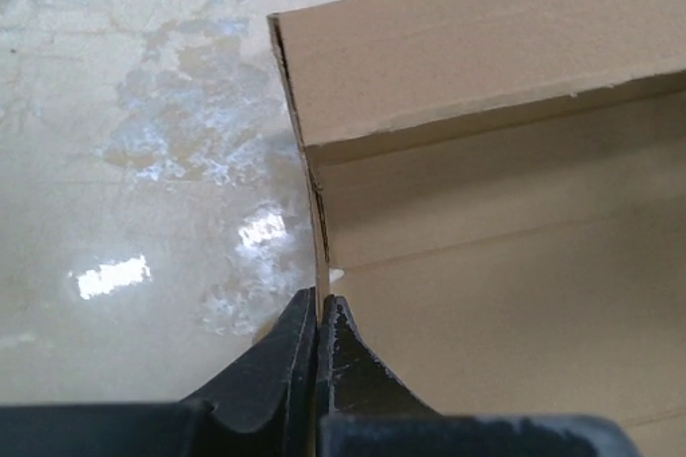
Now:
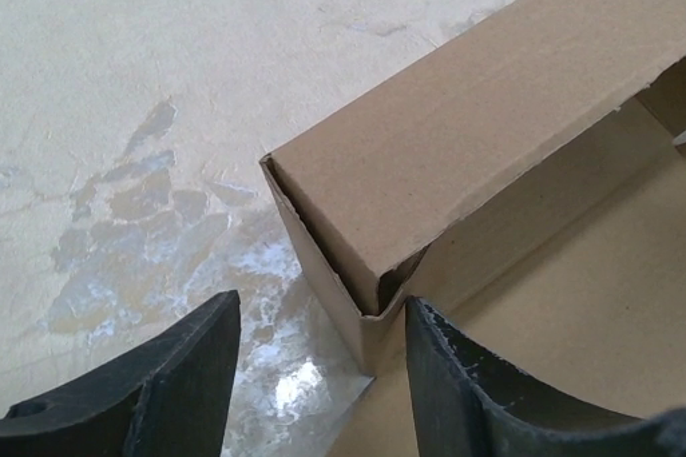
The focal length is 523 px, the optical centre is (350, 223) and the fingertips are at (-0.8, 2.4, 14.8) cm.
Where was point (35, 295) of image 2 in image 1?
[95, 123]
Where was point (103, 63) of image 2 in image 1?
out of view
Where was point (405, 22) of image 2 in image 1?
out of view
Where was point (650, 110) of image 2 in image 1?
out of view
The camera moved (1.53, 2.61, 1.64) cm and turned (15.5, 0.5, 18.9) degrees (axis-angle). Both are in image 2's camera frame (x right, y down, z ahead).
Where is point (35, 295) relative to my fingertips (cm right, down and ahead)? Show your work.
In image 1: (95, 123)
Lens distortion: small
Without the rotation = (95, 123) rotated by (-15.5, -0.5, -18.9) degrees = (92, 353)
Disparity in y = 353 − 295 = 58 px
Pixels from centre = 353 − 223 = 130 px
Depth = (focal length × move down − pixels from centre × move ahead) ÷ disparity = (523 × 2.61 − 130 × 1.64) ÷ 58 = (1365.03 − 213.2) ÷ 58 = 1151.83 ÷ 58 = 19.9 cm
Right of the camera ≈ -12.1 cm
Down from the camera ≈ 2.8 cm
From the fingertips = (right, down, depth) − fingertips = (-12.1, 2.8, 19.9) − (-0.8, 2.4, 14.8) = (-11.3, 0.4, 5.1) cm
Between the fingers? no
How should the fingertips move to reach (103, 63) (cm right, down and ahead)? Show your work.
In image 1: out of view, so can't triangulate
Estimated depth ≈ 26.0 cm
Right of the camera = (x − centre x) × depth ÷ focal length = (103 − 350) × 26.0 ÷ 523 = -12.3 cm
Down from the camera = (y − centre y) × depth ÷ focal length = (63 − 223) × 26.0 ÷ 523 = -8.0 cm
From the fingertips = (right, down, depth) − fingertips = (-12.3, -8.0, 26.0) − (-0.8, 2.4, 14.8) = (-11.5, -10.4, 11.2) cm
Between the fingers? no
